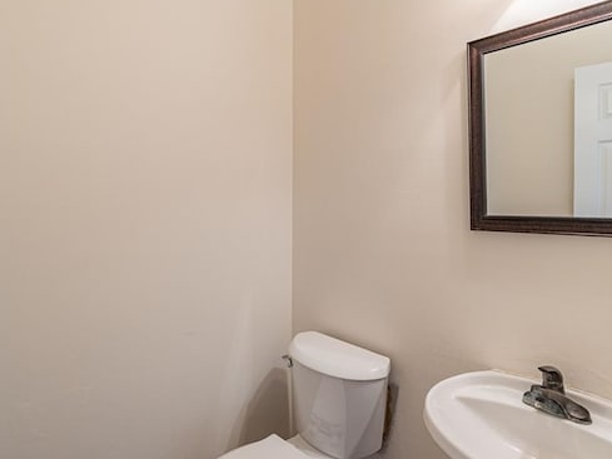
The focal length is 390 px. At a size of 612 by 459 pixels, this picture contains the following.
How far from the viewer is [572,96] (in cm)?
94

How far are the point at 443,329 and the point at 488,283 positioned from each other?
8.4 inches

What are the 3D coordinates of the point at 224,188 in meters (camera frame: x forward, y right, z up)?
(1.56, -0.32, 0.16)

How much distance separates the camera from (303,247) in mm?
1720

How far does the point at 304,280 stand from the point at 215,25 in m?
1.09

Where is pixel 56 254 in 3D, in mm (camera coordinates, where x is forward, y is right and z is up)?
(1217, -758, -77)

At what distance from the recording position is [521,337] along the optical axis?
3.41 feet

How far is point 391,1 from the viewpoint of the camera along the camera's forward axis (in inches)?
53.5

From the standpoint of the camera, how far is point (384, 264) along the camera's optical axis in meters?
1.38

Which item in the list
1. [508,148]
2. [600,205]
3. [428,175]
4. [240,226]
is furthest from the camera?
[240,226]

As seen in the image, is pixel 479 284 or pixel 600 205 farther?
pixel 479 284

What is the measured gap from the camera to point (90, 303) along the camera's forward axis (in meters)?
1.28

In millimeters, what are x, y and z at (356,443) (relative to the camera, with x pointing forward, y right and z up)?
(1307, 172, -728)

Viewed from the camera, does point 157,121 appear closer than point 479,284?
No

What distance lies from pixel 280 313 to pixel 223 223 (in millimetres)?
498

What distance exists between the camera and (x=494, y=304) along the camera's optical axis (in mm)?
1095

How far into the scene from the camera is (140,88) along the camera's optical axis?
1350mm

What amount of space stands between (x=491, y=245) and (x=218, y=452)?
4.28ft

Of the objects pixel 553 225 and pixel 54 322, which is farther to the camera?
pixel 54 322

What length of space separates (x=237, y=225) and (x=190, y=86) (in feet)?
1.80

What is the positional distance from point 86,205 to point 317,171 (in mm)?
850

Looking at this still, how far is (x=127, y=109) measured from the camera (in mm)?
1324

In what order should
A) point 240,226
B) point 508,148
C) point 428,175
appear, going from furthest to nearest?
point 240,226 → point 428,175 → point 508,148
